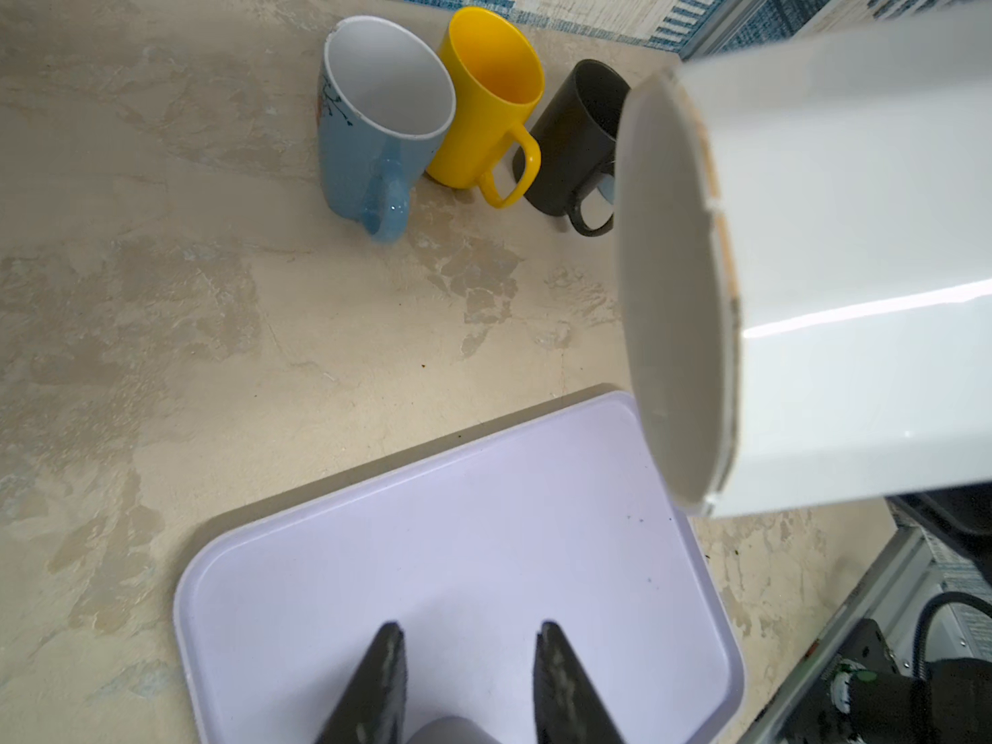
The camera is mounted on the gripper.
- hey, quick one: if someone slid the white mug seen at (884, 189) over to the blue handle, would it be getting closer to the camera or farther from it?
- Farther
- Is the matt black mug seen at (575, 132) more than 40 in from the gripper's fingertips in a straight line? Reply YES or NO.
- NO
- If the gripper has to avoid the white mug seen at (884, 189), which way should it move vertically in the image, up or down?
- Down
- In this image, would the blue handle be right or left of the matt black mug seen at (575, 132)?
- Left
